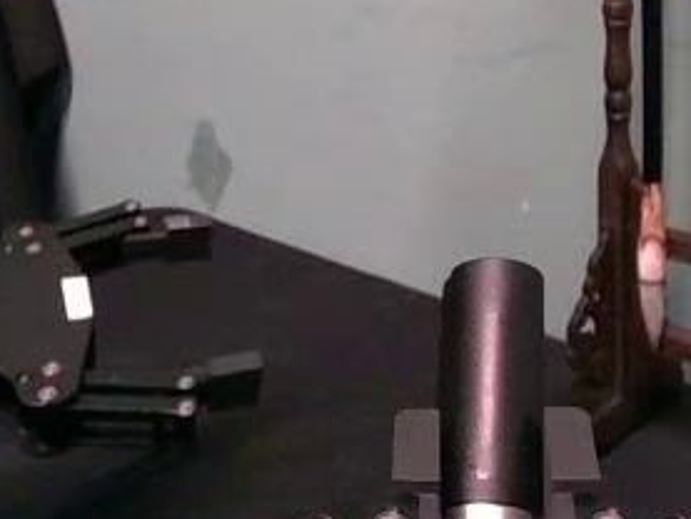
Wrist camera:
(1) For this image, is the spot at [228, 233] less than 1000 mm away from the camera? Reply YES or NO.
Solution: YES.
(2) Farther one, the spot at [38, 51] or the spot at [450, 238]?
Solution: spot at [38, 51]
(3) what is distance between the spot at [135, 472] and the spot at [228, 233]
[millimeters] Just the number.
Solution: 316
(4) what depth is the spot at [168, 285] at
[millimeters] Just the number.
Solution: 702
